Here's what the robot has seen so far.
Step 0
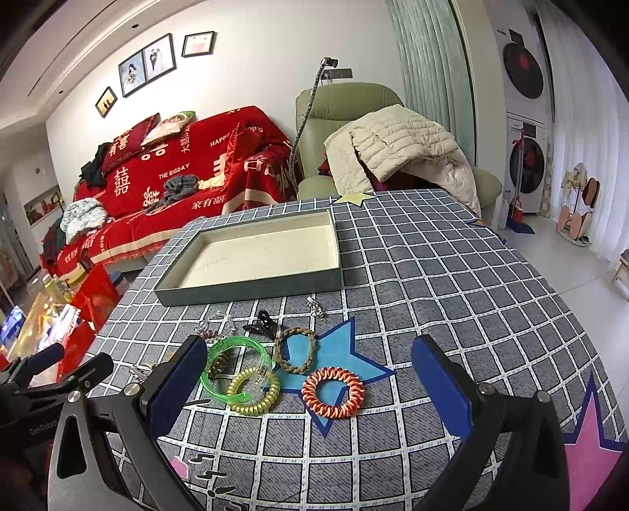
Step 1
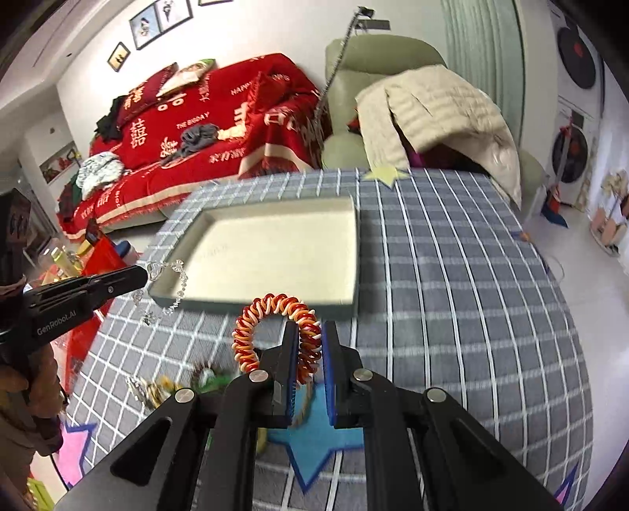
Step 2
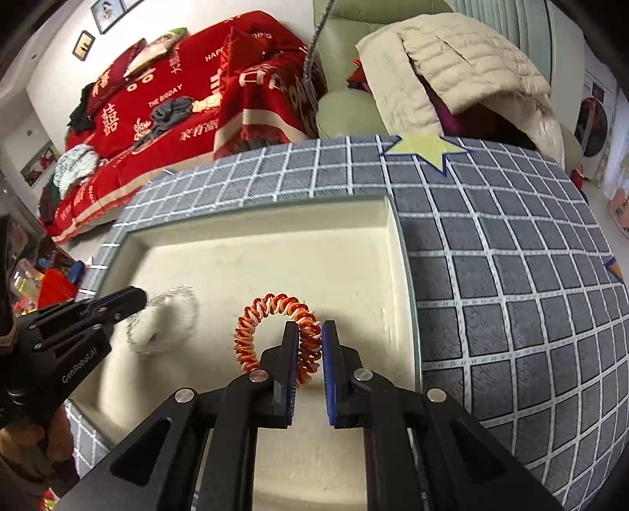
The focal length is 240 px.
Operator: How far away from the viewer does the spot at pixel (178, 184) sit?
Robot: ~333 millimetres
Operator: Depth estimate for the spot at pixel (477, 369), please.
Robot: ~117 millimetres
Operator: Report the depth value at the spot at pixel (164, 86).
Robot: ~1014 millimetres
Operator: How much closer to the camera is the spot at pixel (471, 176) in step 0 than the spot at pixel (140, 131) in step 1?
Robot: 703 millimetres
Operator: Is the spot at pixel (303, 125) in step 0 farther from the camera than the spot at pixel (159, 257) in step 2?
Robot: Yep
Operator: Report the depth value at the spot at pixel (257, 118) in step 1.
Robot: ~1004 millimetres
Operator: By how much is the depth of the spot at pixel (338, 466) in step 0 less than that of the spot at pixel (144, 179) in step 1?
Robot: 1096 millimetres
